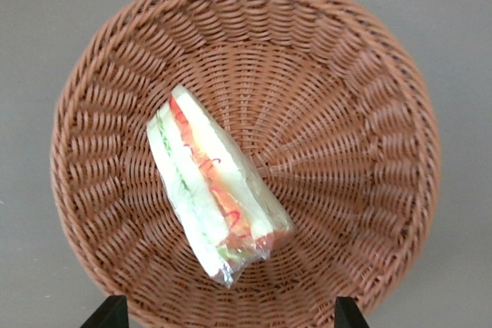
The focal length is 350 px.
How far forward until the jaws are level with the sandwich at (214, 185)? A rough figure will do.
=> 0.06 m
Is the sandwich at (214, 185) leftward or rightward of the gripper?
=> left
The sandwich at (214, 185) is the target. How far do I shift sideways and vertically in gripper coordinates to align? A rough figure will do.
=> 0.02 m to the left and 0.04 m up
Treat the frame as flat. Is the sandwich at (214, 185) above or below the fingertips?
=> above
